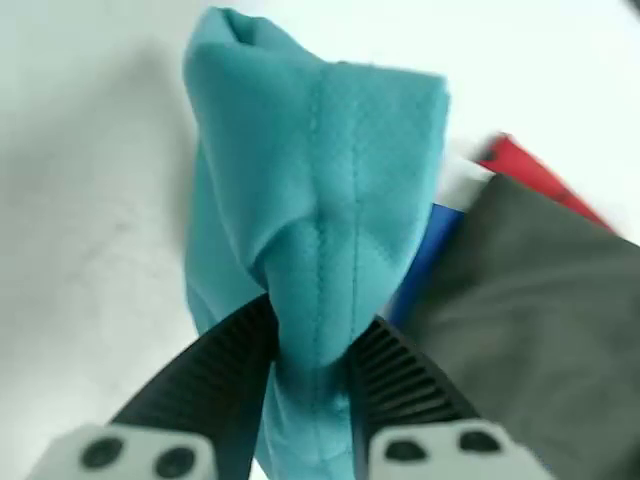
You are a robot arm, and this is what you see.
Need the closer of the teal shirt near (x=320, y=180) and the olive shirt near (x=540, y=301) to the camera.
teal shirt

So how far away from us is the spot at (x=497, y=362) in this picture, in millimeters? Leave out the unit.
206

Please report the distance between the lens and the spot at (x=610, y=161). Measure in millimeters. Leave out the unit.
298

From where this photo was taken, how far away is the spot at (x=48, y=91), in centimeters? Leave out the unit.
23.1

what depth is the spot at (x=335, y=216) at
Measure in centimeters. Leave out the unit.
9.7

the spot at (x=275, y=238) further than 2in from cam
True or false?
True.

